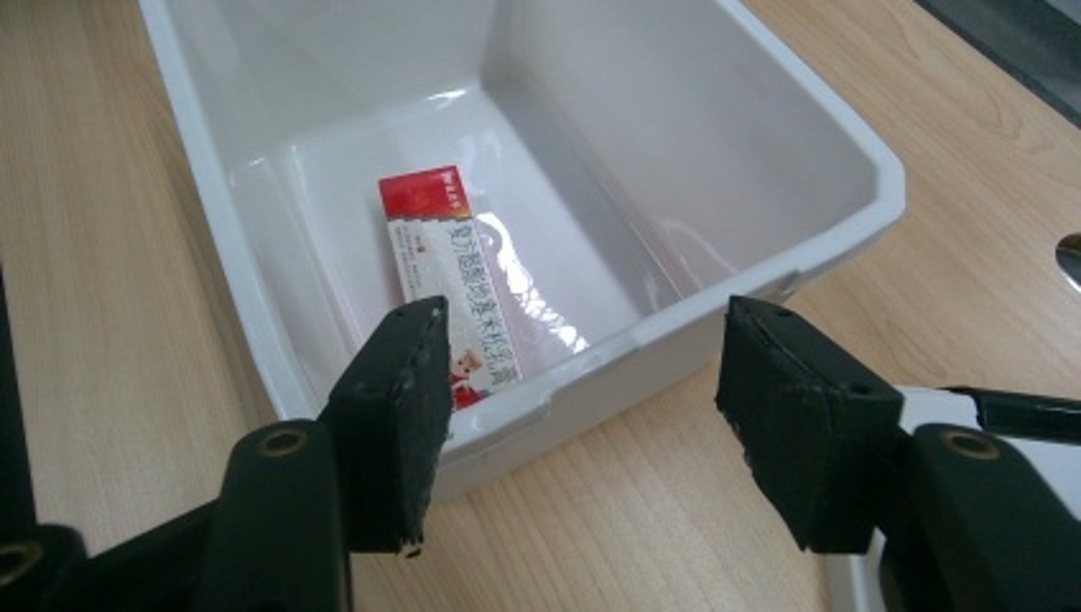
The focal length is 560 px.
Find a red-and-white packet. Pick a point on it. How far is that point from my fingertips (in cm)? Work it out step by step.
Where the fingertips would meet: pixel (583, 337), depth: about 11.2 cm
Red-and-white packet: pixel (427, 202), depth: about 26.9 cm
Ahead = object depth - fingertip depth = 26.9 - 11.2 = 15.7 cm
Right of the fingertips: about -6.3 cm
Down from the fingertips: about -5.6 cm
Straight-line distance = sqrt(ahead^2 + right^2 + down^2) = sqrt(15.7^2 + (-6.3)^2 + (-5.6)^2) = 17.8 cm
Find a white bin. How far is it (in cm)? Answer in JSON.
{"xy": [681, 179], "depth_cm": 25.5}
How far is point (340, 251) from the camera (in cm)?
28.3
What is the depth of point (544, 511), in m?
0.233
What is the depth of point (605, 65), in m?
0.271
